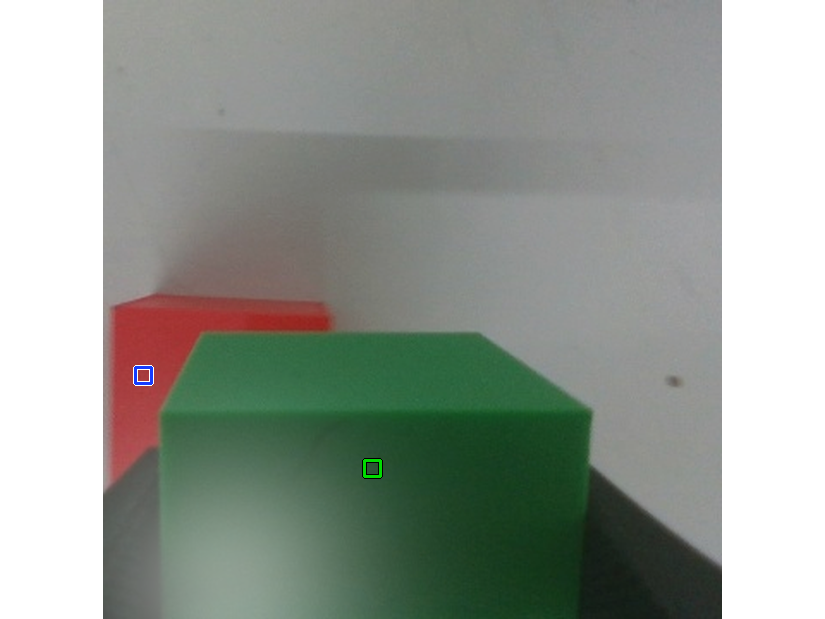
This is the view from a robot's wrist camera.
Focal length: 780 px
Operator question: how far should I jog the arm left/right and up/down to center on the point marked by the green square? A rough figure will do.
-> 1 millimetre to the right, then 19 millimetres up
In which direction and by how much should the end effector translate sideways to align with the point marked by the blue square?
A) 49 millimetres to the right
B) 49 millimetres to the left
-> B) 49 millimetres to the left
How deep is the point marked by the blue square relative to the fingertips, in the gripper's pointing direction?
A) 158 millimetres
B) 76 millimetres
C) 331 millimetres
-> B) 76 millimetres
